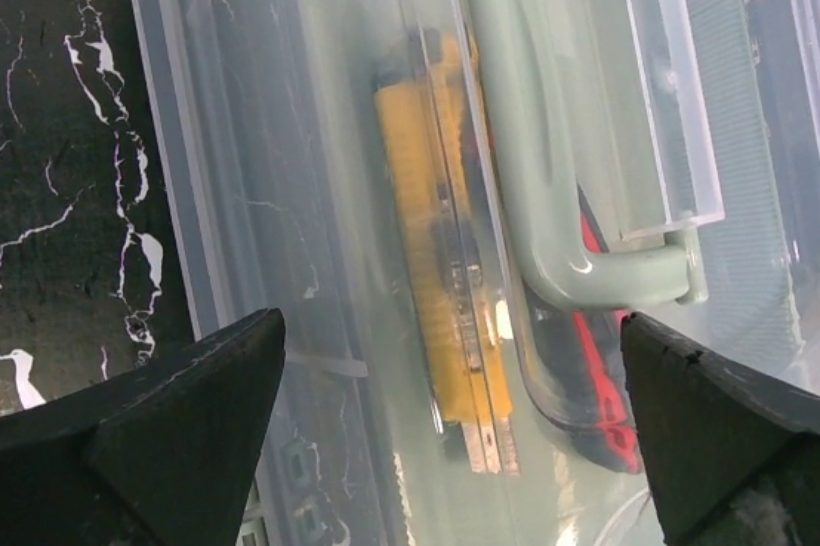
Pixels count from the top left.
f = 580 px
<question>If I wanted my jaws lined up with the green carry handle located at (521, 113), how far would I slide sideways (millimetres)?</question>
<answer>17 mm to the right</answer>
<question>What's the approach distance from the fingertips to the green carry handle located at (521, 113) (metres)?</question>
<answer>0.028 m</answer>
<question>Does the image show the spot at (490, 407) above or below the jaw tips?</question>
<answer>below</answer>
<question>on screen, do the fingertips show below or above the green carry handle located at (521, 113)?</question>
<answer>below</answer>
